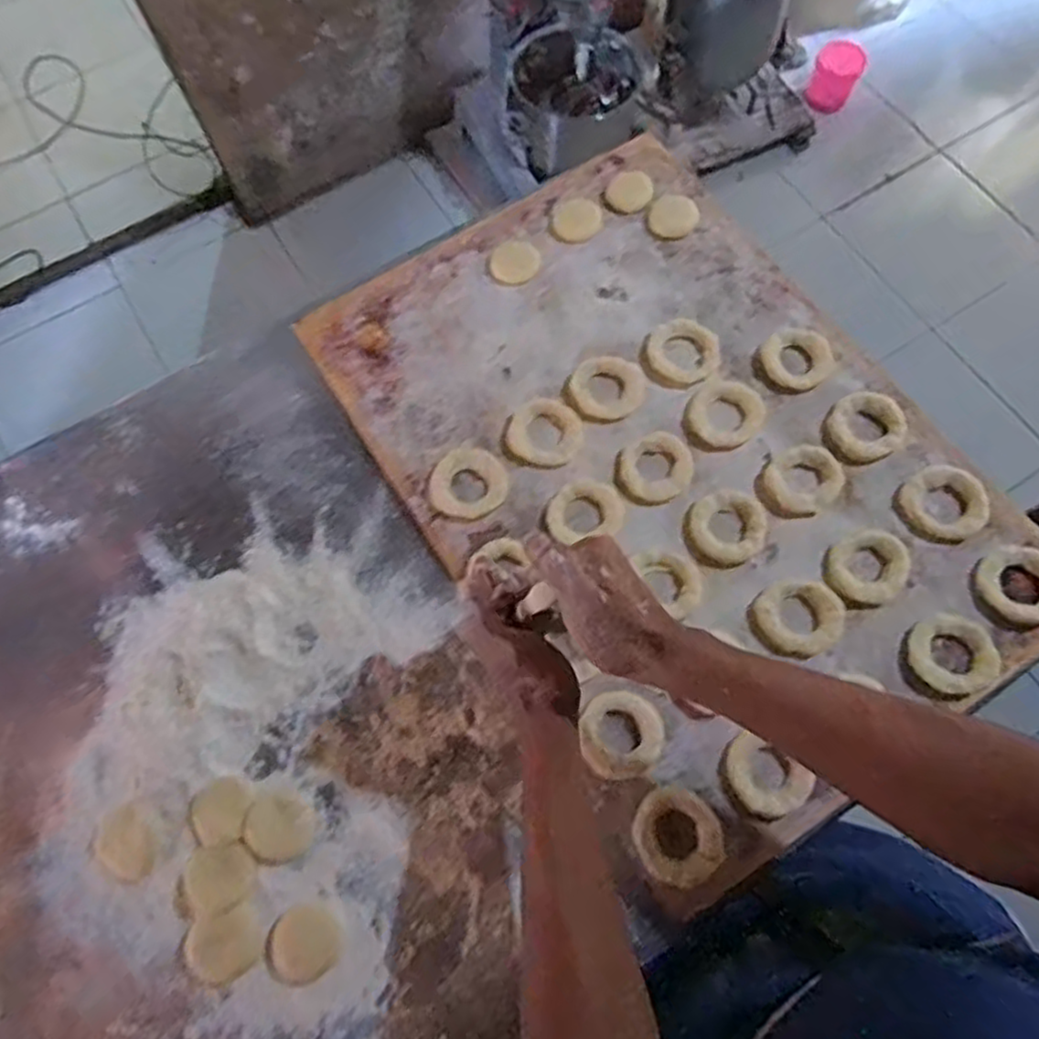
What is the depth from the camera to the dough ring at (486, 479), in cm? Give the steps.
Edges: (426, 485), (509, 485)
Actual size parallel to the image plane ~ 7.0 cm
Size in the image = 509 - 426 = 83 px
Focal length ~ 720 px
Depth = focal length * actual size / size in the image = 720 * 7.0 / 83 = 60.7 cm
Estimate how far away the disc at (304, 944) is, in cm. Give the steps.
Edges: (304, 903), (304, 985)
Actual size parallel to the image plane ~ 5.8 cm
Size in the image = 985 - 903 = 82 px
Depth = focal length * actual size / size in the image = 720 * 5.8 / 82 = 50.9 cm
